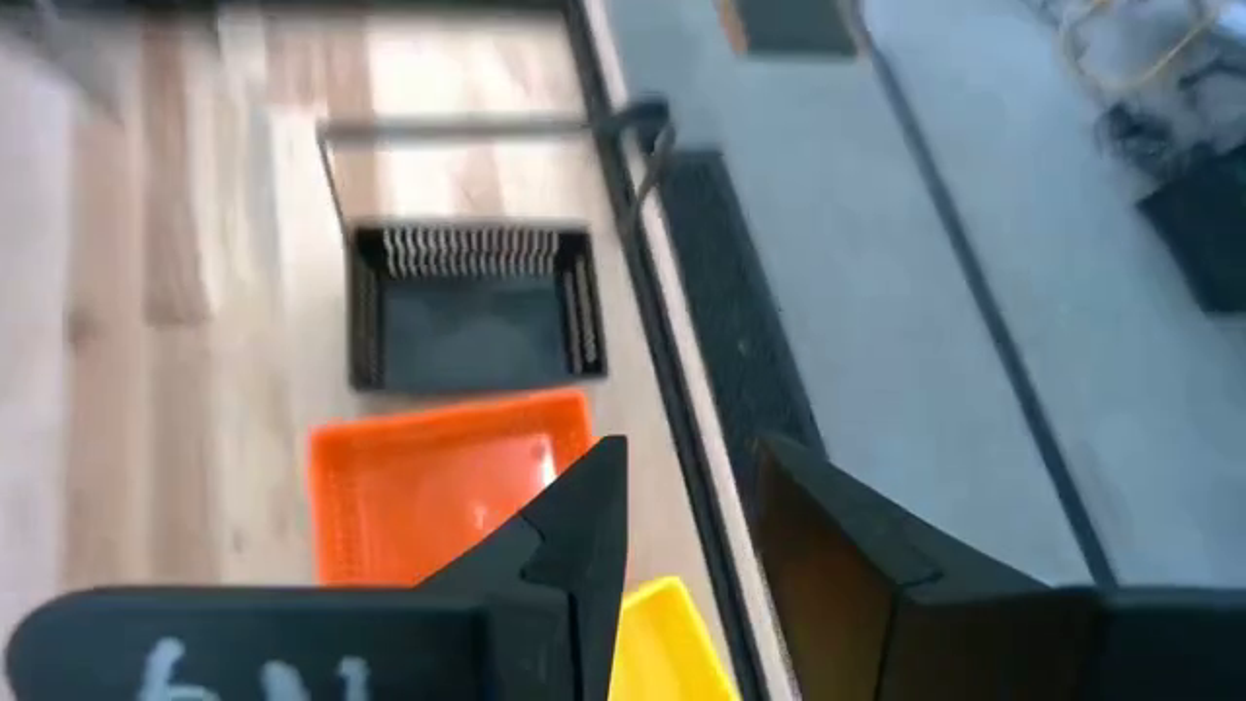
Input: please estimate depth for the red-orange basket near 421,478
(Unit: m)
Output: 0.398 m
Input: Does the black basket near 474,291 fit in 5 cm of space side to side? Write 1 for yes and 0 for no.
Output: 0
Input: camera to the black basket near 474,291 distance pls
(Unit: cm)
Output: 46.1 cm
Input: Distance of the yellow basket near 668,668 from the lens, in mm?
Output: 384 mm
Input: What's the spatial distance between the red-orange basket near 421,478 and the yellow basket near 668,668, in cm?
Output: 19.5 cm
